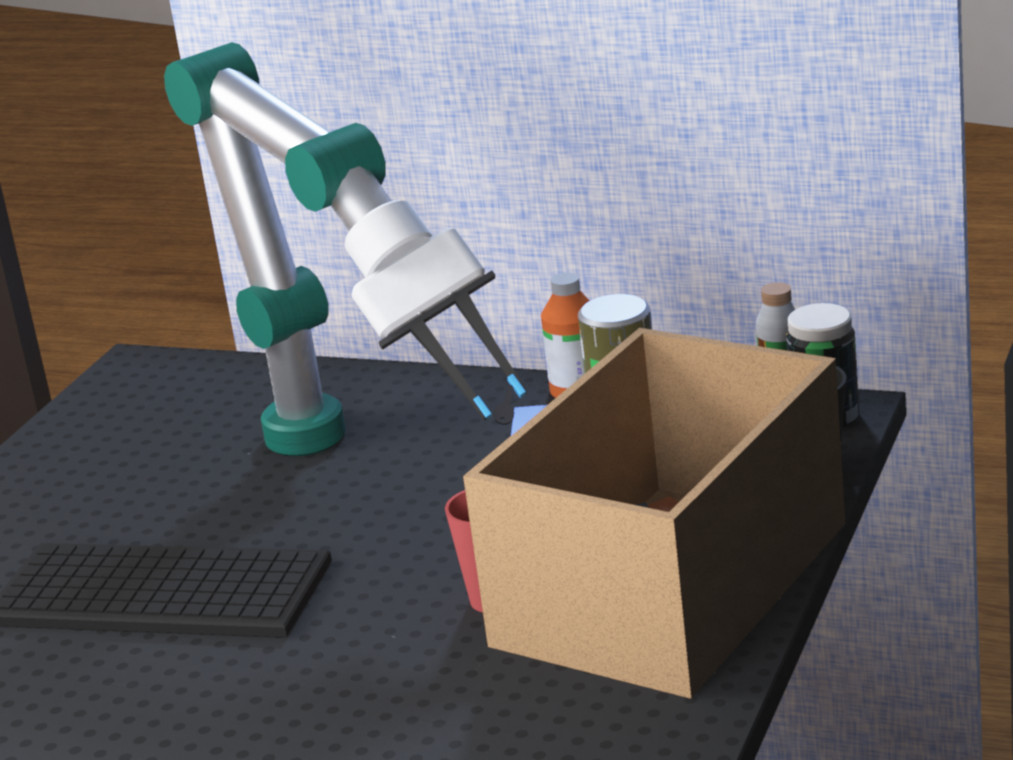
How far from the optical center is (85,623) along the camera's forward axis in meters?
2.012

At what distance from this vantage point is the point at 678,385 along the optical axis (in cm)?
205.0

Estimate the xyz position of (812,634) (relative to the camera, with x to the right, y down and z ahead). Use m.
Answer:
(0.384, 0.319, 2.765)

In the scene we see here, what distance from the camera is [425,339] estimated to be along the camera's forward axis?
200.2 cm

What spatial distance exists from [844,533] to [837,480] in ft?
0.189

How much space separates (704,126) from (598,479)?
24.82 inches

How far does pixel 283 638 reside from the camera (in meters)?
1.964

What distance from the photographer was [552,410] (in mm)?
1928

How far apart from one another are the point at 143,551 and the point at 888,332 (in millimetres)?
923

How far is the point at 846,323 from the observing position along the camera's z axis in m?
2.148

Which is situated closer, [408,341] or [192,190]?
[408,341]

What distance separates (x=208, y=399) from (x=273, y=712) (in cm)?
63.0

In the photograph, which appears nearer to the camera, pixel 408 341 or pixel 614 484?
pixel 614 484

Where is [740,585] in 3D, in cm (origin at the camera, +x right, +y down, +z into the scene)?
(19.7, 17.3, 185.6)

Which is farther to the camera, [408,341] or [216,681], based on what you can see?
[408,341]

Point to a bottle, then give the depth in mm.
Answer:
(563, 332), 2281 mm

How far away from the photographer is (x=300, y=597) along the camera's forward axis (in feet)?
6.558

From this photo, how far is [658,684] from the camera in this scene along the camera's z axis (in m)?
1.821
